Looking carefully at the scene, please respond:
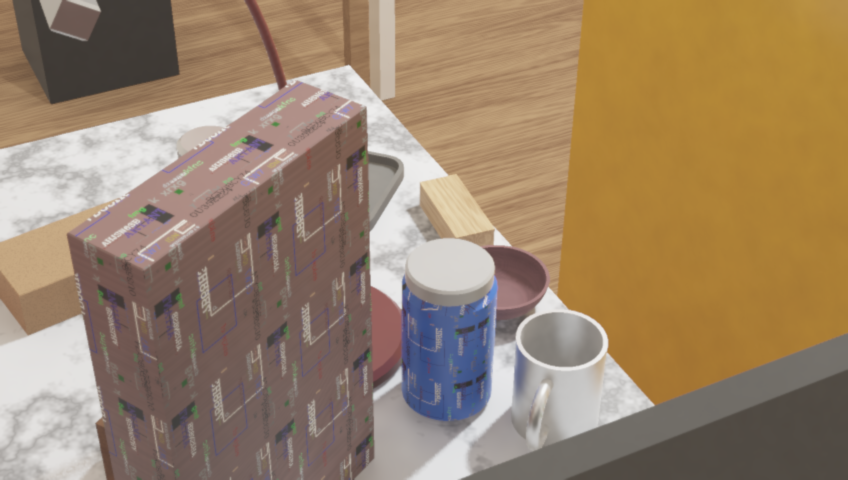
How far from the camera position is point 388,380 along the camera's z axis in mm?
1087

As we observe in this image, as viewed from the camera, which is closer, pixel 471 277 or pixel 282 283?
pixel 282 283

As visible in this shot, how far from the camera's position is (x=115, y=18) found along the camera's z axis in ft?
9.781

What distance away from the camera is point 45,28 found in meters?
2.918

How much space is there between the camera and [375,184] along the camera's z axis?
130.1cm

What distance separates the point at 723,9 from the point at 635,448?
0.878 m

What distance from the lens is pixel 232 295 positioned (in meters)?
0.774

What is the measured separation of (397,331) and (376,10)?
191.0cm

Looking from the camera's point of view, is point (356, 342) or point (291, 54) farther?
point (291, 54)

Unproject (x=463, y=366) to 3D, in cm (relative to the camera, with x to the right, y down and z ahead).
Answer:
(3.0, 9.6, 100.9)

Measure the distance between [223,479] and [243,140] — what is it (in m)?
0.216

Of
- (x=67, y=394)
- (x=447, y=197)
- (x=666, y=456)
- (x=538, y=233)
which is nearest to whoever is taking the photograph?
(x=666, y=456)

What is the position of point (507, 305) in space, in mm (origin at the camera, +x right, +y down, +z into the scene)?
(73, 57, 1157)

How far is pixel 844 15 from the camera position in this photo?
120.6 centimetres

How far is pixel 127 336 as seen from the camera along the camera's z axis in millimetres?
739

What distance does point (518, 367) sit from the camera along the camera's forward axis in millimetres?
1006

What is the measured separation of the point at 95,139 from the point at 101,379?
0.631 metres

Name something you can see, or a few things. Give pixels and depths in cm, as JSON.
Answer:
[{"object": "jar", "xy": [448, 329], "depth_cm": 98.4}, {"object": "block", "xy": [454, 211], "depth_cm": 122.7}]
